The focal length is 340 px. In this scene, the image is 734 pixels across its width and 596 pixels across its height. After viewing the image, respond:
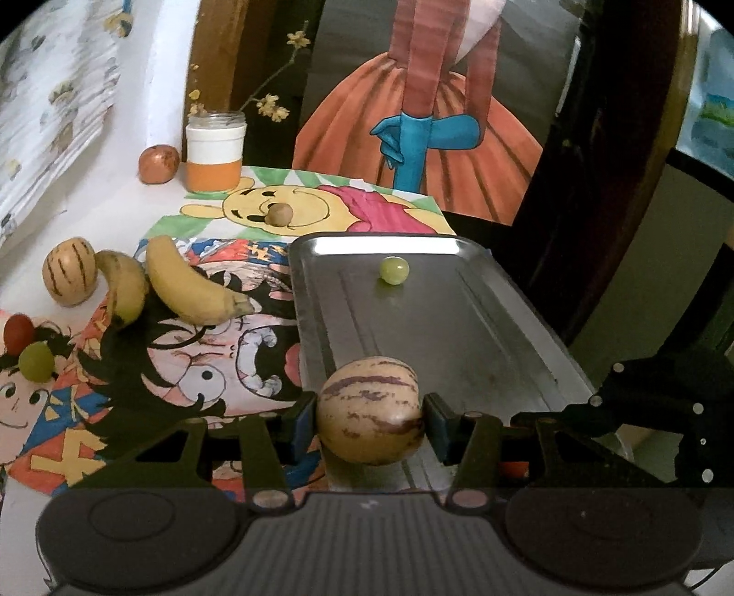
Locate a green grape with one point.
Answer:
(36, 361)

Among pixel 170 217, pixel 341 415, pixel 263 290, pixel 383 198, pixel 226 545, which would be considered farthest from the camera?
pixel 383 198

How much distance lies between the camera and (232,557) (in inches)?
1.62

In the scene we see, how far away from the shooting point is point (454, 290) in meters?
0.311

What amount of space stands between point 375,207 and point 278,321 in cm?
28.4

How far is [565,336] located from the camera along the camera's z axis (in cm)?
80.1

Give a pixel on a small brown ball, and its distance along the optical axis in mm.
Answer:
(280, 214), 355 mm

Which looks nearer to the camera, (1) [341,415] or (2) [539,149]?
(1) [341,415]

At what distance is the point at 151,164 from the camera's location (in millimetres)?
378

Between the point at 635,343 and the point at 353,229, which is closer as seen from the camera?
the point at 353,229

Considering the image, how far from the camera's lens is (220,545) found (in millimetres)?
43

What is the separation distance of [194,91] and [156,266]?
294 millimetres

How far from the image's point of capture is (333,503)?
0.057 metres

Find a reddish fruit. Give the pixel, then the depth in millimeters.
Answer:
[158, 164], 383 millimeters

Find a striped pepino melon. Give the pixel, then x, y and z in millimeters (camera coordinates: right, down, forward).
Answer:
[369,411], at (0, 35, 124)

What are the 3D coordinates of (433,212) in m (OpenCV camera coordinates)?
(0.100, -0.163, 0.510)

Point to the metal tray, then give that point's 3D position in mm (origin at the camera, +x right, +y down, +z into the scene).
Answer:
[459, 321], at (75, 4, 278)

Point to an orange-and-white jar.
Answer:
[214,154]

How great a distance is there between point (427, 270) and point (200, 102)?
432mm

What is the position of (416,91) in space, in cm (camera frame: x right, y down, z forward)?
(10.2, -48.9, 61.8)

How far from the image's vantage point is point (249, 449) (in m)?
0.080

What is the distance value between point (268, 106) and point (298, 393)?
33.5 cm

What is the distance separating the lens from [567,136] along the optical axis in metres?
0.699
